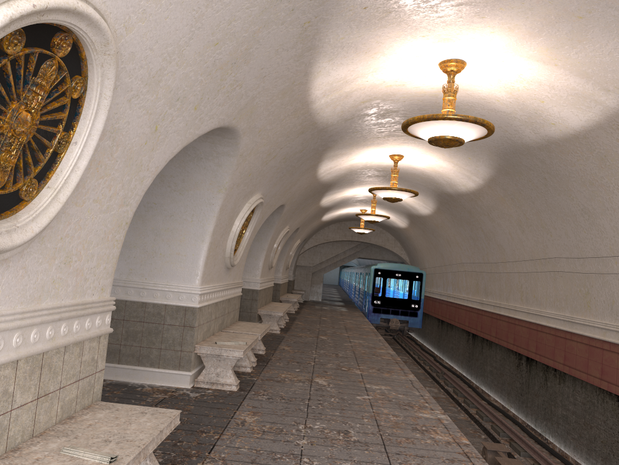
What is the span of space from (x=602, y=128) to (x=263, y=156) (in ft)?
13.0

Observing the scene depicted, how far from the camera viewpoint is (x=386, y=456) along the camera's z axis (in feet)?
15.5

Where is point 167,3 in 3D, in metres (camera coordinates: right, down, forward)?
(-0.75, -1.21, 2.84)

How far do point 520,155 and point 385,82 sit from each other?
2.86 metres

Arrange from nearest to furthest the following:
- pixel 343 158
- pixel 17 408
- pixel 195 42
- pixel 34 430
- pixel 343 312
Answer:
1. pixel 17 408
2. pixel 34 430
3. pixel 195 42
4. pixel 343 158
5. pixel 343 312

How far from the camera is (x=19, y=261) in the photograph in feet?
8.68

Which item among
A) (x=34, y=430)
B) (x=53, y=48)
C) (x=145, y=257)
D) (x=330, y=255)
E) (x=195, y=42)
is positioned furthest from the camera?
(x=330, y=255)

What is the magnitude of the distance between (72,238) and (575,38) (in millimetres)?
4559

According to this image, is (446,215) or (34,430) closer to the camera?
(34,430)

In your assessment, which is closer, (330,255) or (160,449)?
(160,449)

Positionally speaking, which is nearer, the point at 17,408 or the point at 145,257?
the point at 17,408

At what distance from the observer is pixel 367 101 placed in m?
7.12

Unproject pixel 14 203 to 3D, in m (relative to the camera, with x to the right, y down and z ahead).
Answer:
(-1.45, -0.14, 2.64)

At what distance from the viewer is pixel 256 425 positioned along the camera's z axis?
5.26 metres

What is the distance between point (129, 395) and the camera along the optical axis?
589cm

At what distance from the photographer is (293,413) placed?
5.83 m

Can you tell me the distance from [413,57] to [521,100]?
166cm

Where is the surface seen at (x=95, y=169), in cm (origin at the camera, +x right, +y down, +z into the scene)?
(-125, -37, 315)

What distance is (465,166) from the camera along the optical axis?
10.1 meters

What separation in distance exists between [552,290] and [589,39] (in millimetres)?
5705

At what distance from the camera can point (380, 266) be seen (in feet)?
69.0

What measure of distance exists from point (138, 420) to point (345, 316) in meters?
16.0

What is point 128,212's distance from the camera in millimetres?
3850
